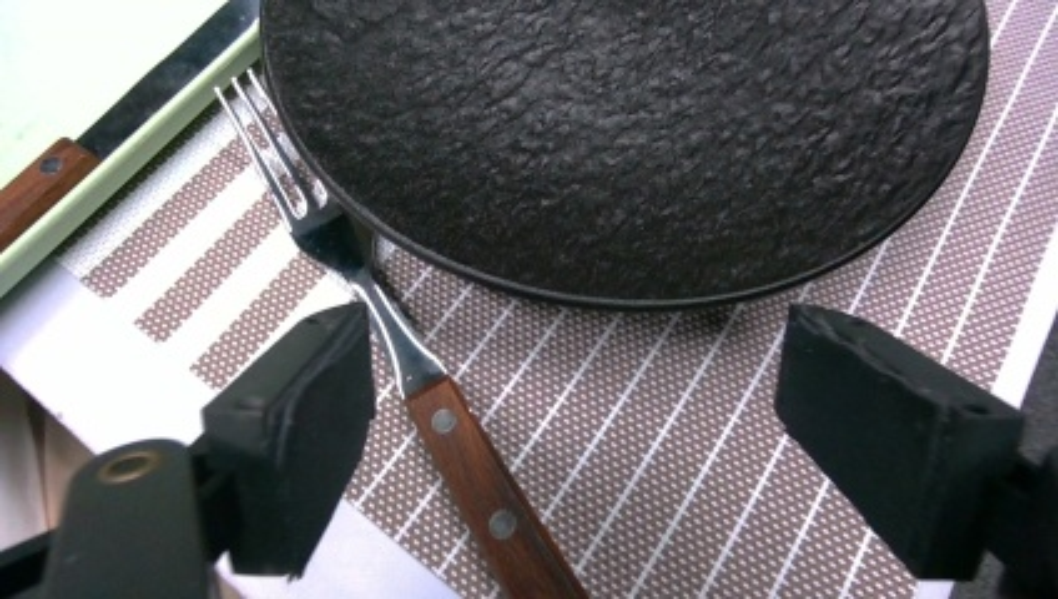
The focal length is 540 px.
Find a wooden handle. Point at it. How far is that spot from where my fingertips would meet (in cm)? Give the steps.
Where the fingertips would meet: pixel (571, 330), depth ≈ 11.2 cm
Wooden handle: pixel (522, 555), depth ≈ 11.7 cm
Ahead = object depth − fingertip depth = 11.7 − 11.2 = 0.5 cm
Right of the fingertips ≈ -1.0 cm
Down from the fingertips ≈ 4.9 cm
Straight-line distance = √(ahead² + right² + down²) = √(0.5² + (-1.0)² + 4.9²) = 5.0 cm
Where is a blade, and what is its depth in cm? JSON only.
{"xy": [170, 76], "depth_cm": 16.8}
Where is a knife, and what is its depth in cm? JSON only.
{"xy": [71, 158], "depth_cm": 15.2}
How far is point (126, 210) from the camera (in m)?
0.161
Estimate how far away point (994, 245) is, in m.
0.154
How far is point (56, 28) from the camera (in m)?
0.183
